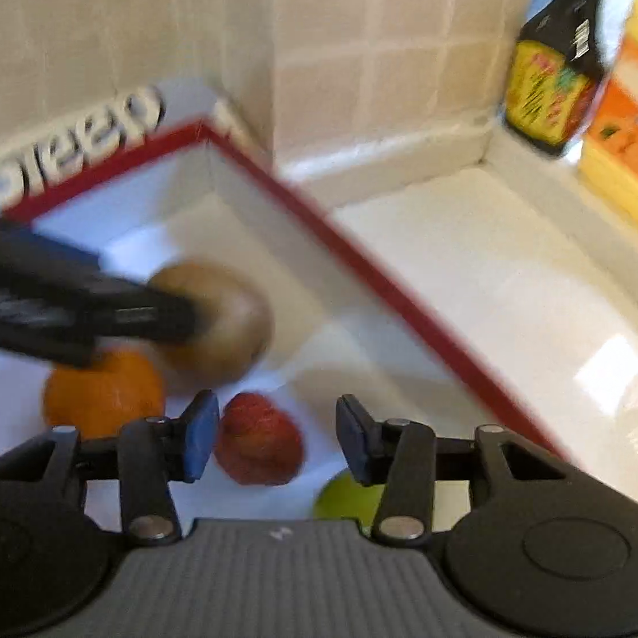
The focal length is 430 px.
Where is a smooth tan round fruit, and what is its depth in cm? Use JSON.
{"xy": [236, 316], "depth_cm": 18.3}
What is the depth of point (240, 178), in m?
0.247
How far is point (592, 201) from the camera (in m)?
0.293
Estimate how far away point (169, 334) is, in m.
0.135
